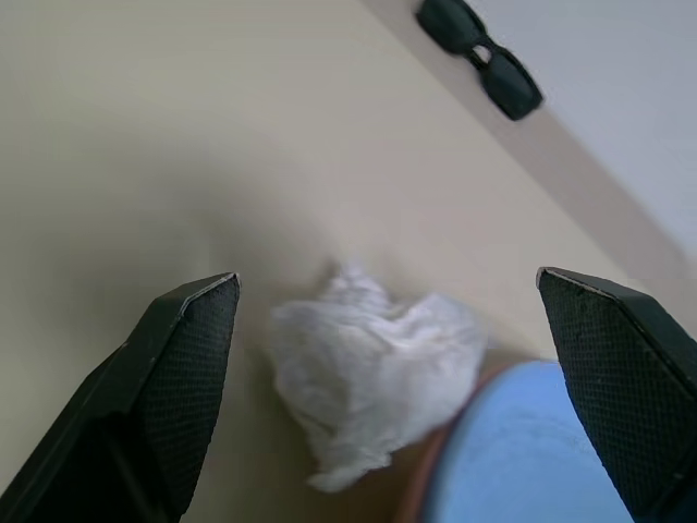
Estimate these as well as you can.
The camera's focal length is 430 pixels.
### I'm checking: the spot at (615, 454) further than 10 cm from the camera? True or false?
false

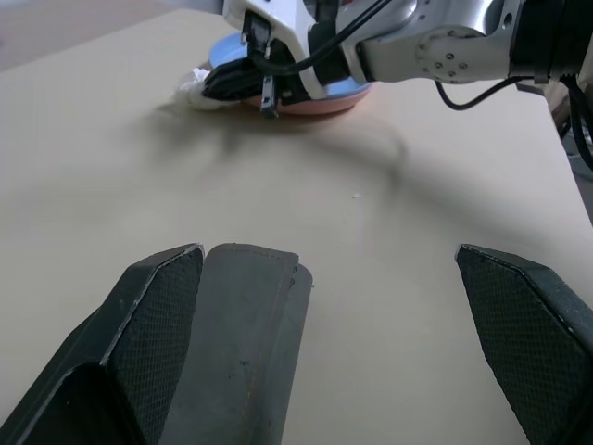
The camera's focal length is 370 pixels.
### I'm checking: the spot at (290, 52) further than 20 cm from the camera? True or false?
true

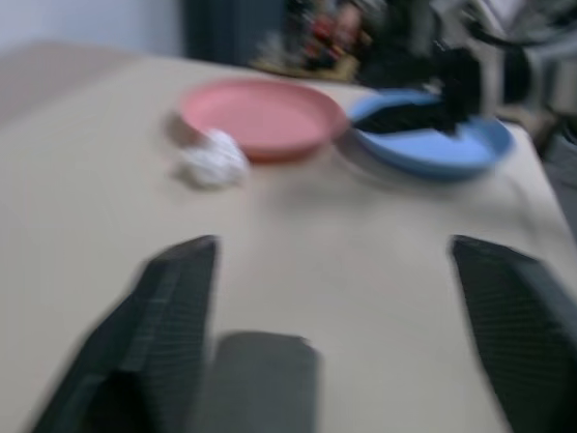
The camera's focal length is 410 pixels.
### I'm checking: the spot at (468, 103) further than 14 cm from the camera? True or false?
true

